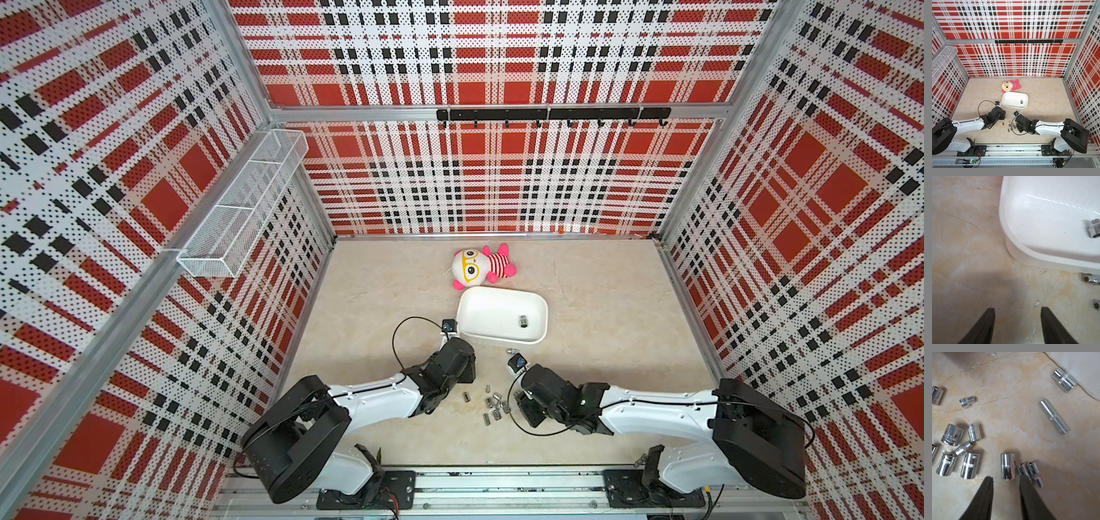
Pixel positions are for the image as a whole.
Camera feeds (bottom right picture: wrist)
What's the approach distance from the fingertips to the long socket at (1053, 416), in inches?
2.6in from the fingertips.

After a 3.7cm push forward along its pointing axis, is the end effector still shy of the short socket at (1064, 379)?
yep

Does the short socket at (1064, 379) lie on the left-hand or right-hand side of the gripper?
Right, judging by the image.

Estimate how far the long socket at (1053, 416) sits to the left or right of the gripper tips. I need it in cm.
6.3cm right, more or less.

